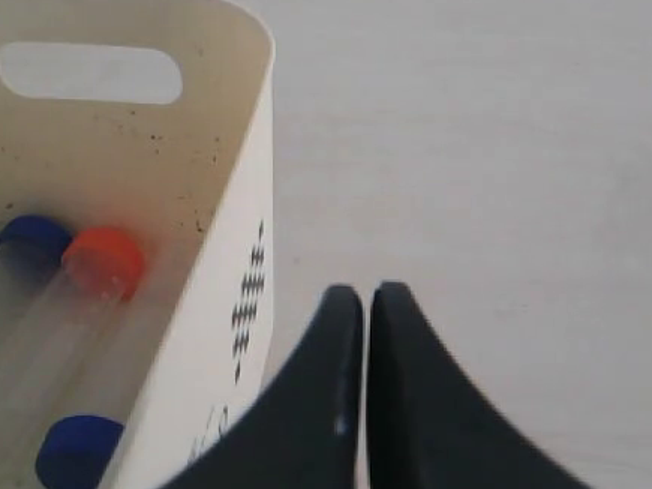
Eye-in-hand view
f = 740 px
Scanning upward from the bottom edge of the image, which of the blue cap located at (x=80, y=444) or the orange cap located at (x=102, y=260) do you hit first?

The blue cap

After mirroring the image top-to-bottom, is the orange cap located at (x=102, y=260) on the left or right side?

Left

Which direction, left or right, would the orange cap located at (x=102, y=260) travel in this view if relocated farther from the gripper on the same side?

Left

